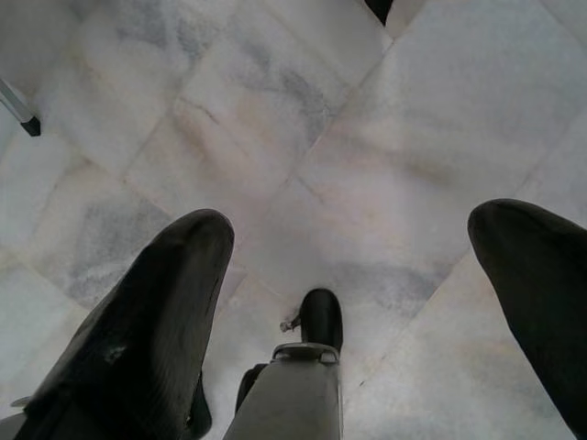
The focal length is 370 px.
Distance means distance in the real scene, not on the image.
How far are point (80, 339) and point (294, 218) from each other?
59.3cm

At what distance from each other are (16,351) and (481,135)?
0.95 meters

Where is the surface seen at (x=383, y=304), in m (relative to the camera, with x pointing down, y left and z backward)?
(0.152, -0.156, -0.630)

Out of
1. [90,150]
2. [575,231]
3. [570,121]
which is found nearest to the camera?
[575,231]

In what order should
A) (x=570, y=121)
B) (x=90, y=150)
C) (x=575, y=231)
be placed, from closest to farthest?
(x=575, y=231) < (x=570, y=121) < (x=90, y=150)

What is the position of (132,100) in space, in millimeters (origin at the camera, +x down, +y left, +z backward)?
(-221, 305, -699)

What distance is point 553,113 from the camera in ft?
1.99

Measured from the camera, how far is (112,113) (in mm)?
704

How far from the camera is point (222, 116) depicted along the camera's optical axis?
674mm

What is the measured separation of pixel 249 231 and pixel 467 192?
379 mm

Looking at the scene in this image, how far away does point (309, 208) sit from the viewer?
649 mm

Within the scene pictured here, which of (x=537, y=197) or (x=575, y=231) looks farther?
(x=537, y=197)

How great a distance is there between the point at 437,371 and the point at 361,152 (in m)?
0.40

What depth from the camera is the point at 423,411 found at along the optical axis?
0.62 meters

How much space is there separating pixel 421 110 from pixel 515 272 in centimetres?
60.4

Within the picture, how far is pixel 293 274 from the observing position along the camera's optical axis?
649 mm

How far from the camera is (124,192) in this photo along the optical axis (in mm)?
695

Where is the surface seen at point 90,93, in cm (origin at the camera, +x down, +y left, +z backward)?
(-23.9, 39.3, -71.3)

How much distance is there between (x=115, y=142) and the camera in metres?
0.70

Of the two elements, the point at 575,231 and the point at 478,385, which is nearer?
the point at 575,231

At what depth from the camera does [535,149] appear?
0.61 meters

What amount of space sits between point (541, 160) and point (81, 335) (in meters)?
0.71

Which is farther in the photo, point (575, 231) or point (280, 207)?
point (280, 207)
